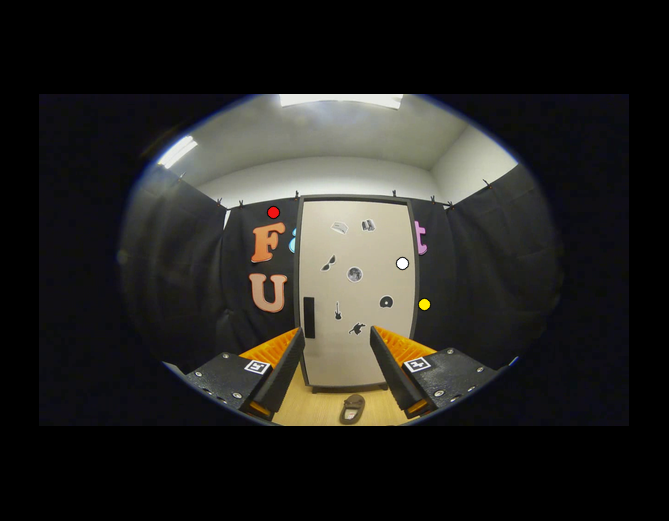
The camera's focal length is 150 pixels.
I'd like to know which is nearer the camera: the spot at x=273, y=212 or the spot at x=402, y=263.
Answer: spot at x=402, y=263
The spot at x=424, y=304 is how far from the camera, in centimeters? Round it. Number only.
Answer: 91
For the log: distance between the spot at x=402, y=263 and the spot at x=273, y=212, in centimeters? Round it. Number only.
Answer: 105
